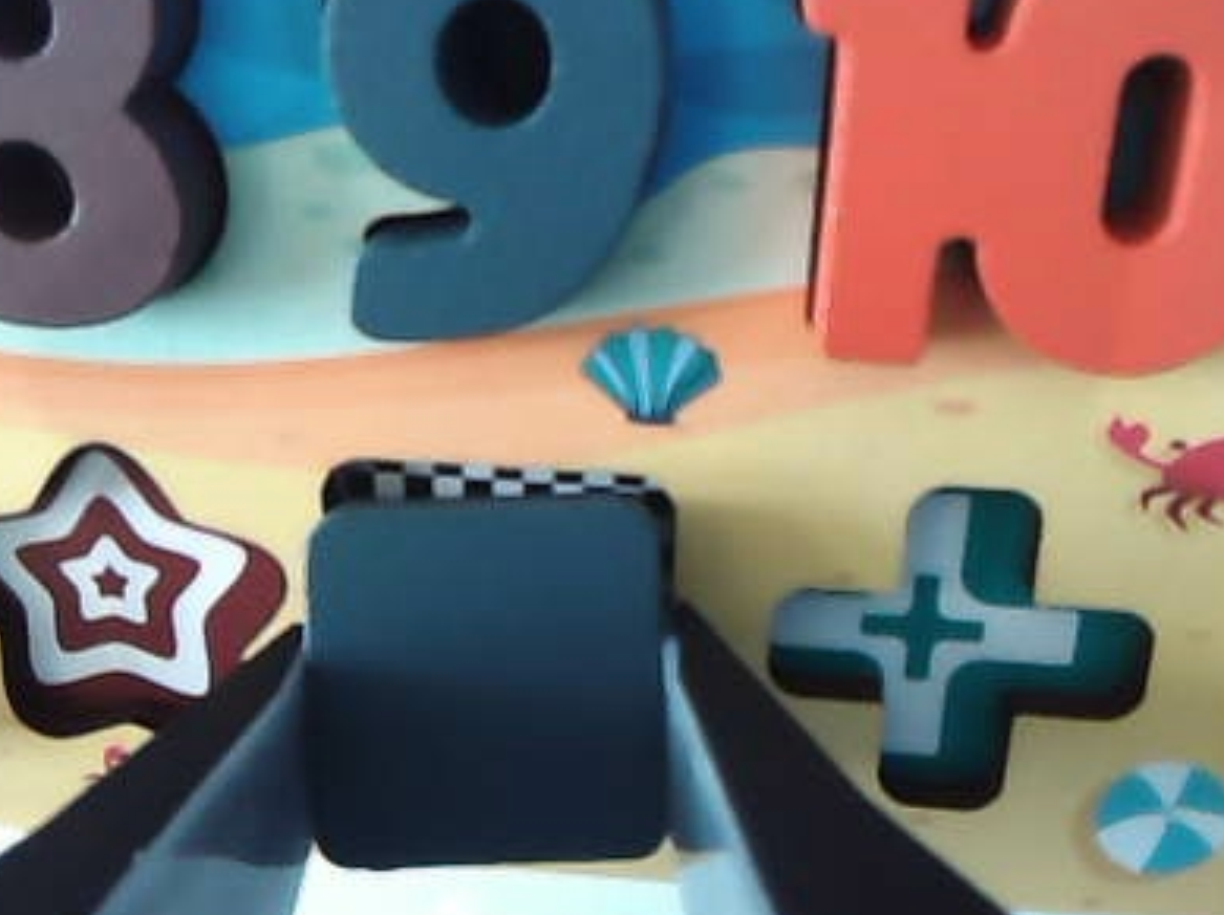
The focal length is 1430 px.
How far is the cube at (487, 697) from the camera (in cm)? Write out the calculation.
True span ~ 3.0 cm
Opposite edges: (483, 500), (491, 858)
Apparent span = sqrt((491 - 483)**2 + (858 - 500)**2) = 358 px
Depth = focal length * true span / apparent span = 1430 * 3.0 / 358 = 12.0 cm
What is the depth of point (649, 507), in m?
0.130
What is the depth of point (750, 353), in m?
0.124
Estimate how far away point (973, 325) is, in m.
0.121
